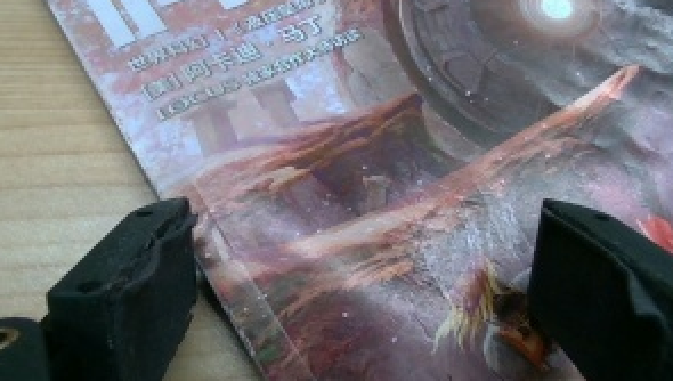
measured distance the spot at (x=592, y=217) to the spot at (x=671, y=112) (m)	0.069
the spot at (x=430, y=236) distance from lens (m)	0.104
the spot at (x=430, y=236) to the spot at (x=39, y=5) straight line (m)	0.123
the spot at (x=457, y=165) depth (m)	0.116
